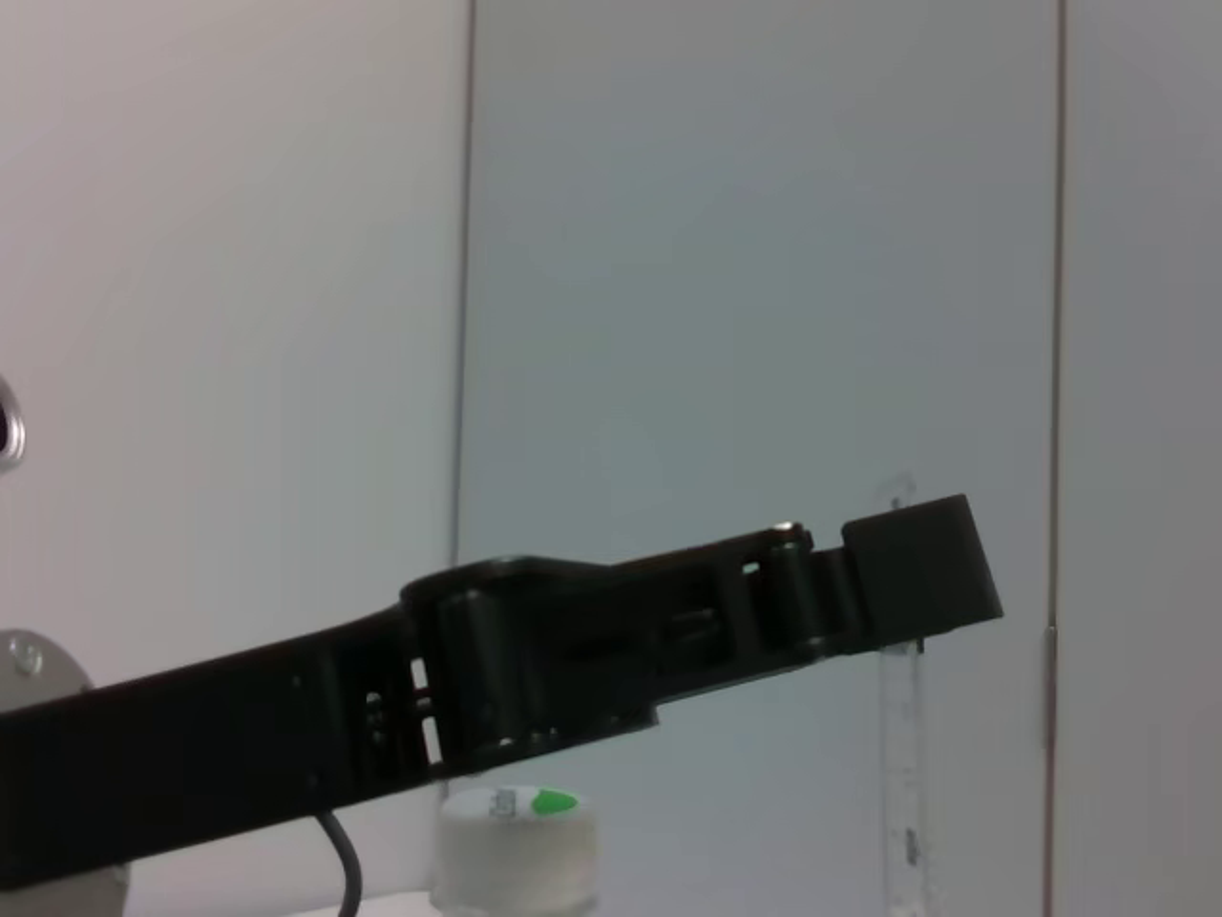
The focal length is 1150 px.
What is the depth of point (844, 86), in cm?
57.0
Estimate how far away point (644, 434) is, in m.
0.651
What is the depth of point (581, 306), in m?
0.702
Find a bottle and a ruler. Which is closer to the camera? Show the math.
Bottle: at (516, 845), depth ~ 22.2 cm
Ruler: at (905, 831), depth ~ 50.7 cm
Compare the depths: 22.2 < 50.7
Closer: bottle
